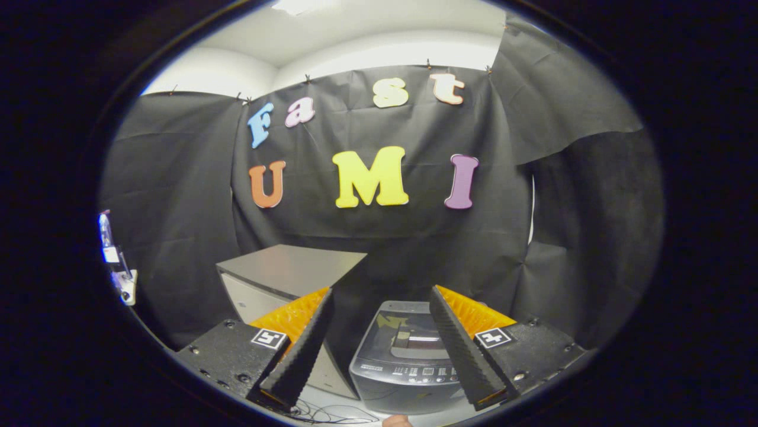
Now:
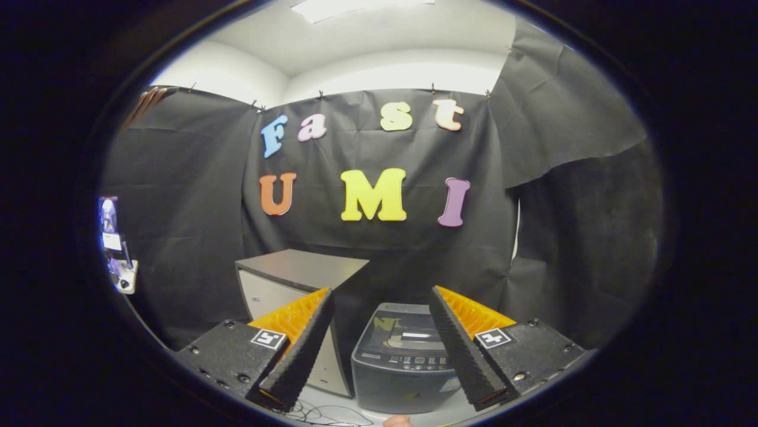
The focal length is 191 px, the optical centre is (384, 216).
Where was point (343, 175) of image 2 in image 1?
[335, 158]
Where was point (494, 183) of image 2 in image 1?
[504, 159]
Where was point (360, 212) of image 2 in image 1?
[357, 197]
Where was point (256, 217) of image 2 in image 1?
[248, 212]
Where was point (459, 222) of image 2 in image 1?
[468, 203]
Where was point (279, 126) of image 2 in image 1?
[266, 114]
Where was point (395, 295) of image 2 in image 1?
[402, 287]
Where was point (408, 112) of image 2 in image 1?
[403, 88]
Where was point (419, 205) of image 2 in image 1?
[422, 186]
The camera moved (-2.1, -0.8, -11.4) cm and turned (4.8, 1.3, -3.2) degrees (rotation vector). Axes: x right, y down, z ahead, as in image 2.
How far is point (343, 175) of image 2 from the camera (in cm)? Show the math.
Match in image 1: (335, 158)
Lens distortion: too large to triangulate
Depth by eye ≈ 104.0 cm
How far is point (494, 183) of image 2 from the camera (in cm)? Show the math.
Match in image 1: (504, 159)
Lens distortion: too large to triangulate
Depth by eye ≈ 90.6 cm
